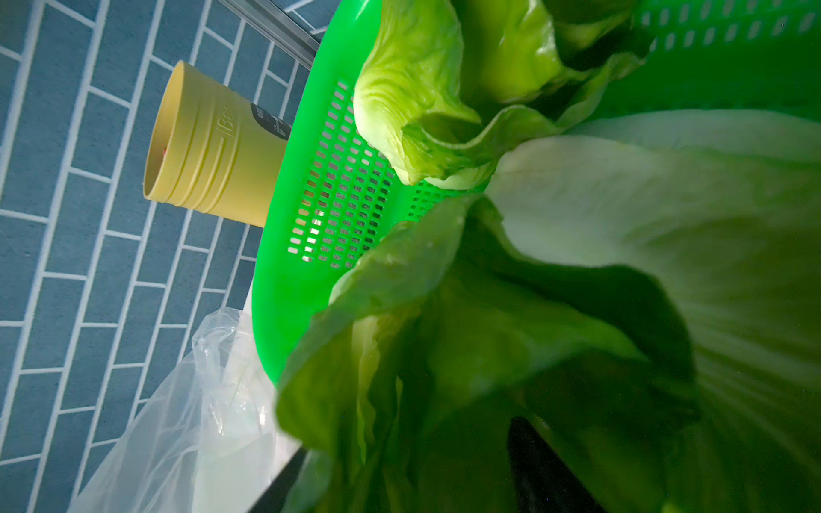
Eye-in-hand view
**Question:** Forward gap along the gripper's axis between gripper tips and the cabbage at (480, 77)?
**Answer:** 5.9 cm

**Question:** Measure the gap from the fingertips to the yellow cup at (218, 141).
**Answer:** 25.6 cm

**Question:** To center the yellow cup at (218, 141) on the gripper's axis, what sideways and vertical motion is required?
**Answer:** 16.1 cm left, 6.8 cm up

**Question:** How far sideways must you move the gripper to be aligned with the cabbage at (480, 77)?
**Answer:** 2.3 cm right

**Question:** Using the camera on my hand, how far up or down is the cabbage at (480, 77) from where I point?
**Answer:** 9.8 cm up

